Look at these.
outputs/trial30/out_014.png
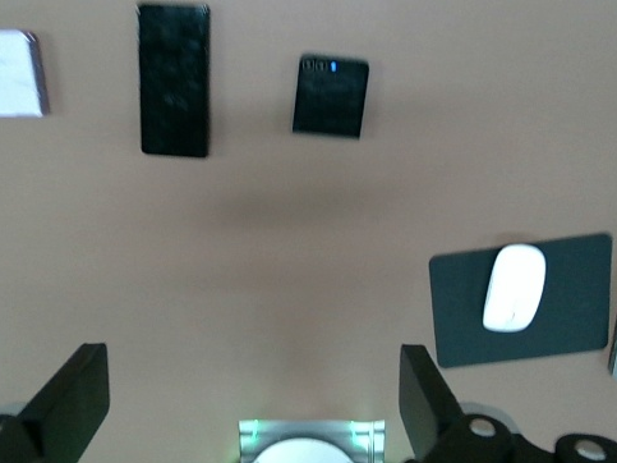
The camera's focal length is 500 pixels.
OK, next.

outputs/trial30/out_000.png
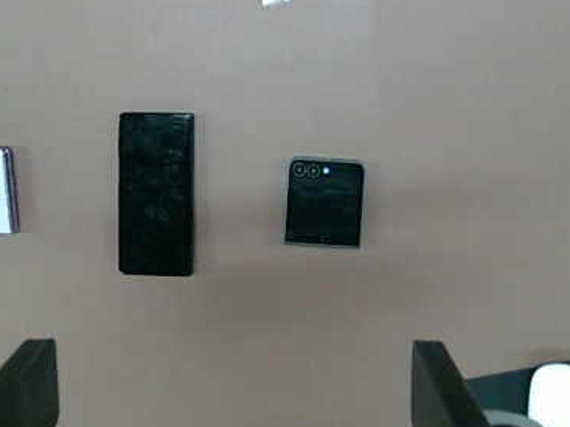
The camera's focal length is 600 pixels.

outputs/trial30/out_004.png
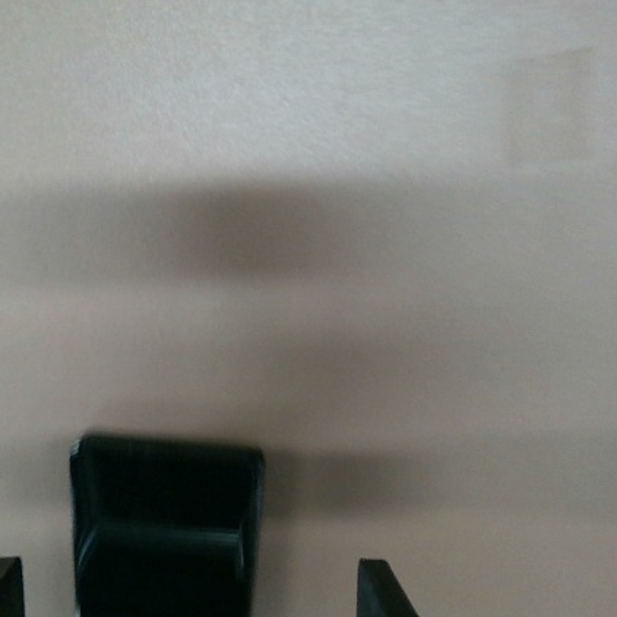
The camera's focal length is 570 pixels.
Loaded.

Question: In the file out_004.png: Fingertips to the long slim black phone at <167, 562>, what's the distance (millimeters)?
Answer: The gap is 45 mm.

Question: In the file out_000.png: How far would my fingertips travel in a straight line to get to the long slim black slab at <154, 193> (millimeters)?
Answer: About 419 mm from the long slim black slab at <154, 193>.

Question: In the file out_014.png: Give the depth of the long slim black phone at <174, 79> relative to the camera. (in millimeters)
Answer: The camera is 501 mm from the long slim black phone at <174, 79>.

